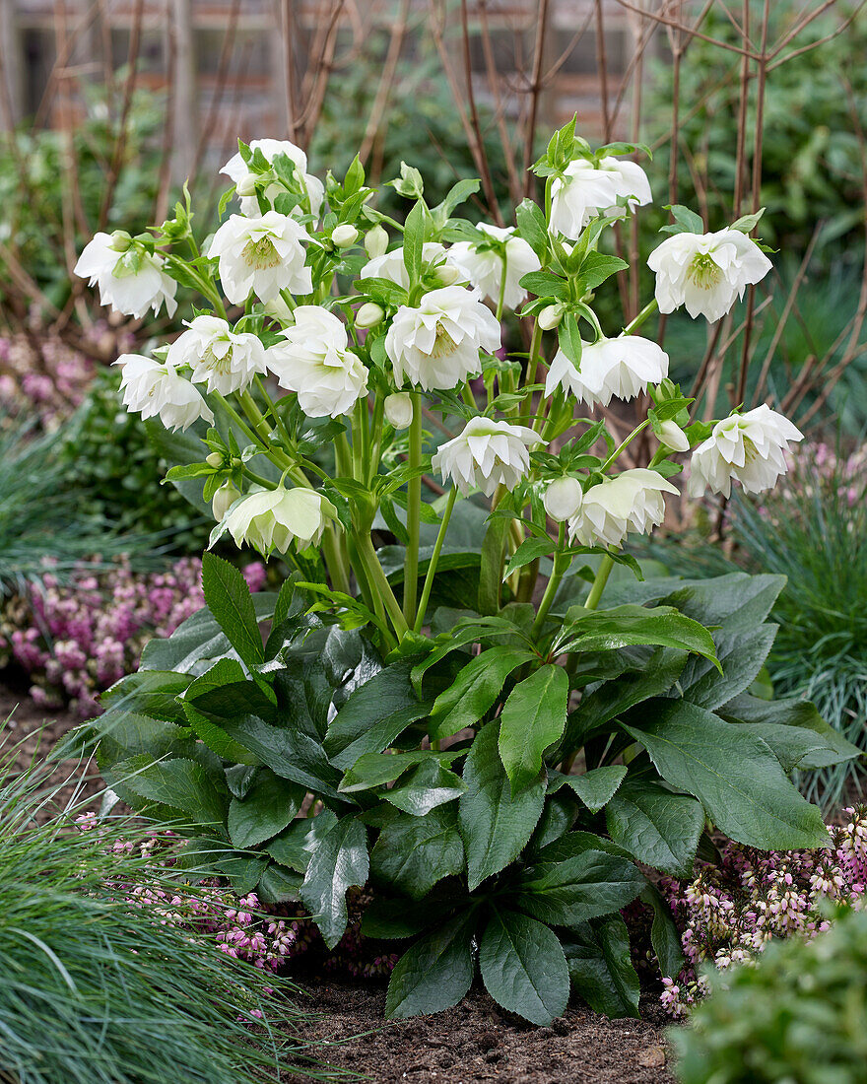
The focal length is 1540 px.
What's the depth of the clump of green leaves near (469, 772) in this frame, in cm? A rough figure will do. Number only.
80

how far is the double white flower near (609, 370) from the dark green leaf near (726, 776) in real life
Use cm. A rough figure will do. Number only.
22

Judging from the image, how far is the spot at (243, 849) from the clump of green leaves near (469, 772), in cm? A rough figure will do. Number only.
12

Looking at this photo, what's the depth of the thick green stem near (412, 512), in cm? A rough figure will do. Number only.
84

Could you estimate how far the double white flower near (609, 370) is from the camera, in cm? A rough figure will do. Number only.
74

